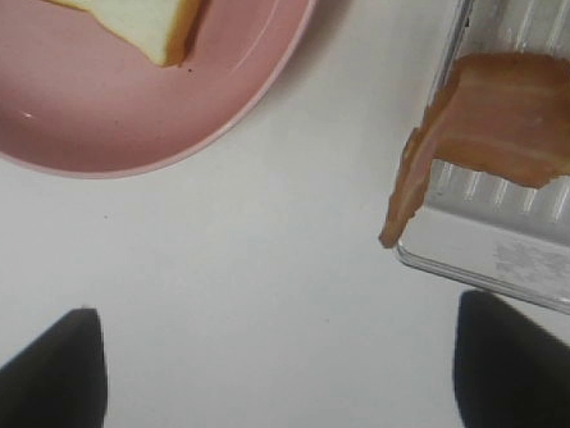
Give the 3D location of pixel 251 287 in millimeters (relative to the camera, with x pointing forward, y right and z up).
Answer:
(299, -16, -34)

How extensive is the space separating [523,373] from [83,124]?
0.231m

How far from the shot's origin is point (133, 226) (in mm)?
301

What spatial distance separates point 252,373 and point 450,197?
126mm

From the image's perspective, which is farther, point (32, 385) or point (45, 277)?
point (45, 277)

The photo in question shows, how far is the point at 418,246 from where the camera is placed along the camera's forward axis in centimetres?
27.7

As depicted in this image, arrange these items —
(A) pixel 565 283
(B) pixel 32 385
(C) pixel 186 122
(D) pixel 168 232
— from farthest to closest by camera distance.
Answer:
(D) pixel 168 232
(C) pixel 186 122
(A) pixel 565 283
(B) pixel 32 385

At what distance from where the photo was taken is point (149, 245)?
0.993 feet

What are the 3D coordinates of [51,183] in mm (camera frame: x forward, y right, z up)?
(303, -111, 14)

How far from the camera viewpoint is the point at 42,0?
0.271 meters

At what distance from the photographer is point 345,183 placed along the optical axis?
27.5 cm

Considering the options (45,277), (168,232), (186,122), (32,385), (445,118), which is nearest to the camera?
(32,385)

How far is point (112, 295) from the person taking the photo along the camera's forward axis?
1.035ft

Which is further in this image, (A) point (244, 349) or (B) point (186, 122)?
(A) point (244, 349)

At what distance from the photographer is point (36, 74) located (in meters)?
0.282

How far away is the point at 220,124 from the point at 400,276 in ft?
0.340

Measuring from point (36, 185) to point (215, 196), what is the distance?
89 millimetres

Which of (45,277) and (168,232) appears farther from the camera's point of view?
(45,277)

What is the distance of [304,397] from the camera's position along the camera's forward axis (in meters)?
0.311

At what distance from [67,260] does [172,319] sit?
2.34 inches

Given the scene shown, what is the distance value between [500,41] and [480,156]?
0.146ft

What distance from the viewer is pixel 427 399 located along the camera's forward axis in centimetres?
29.8

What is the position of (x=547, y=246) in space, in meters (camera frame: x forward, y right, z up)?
(0.265, 0.106, -0.013)
